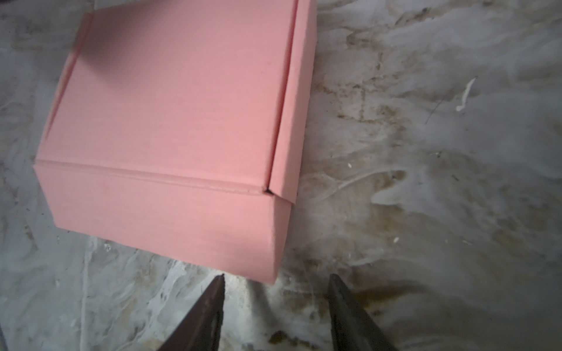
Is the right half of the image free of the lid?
Yes
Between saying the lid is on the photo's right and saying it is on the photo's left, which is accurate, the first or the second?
The second
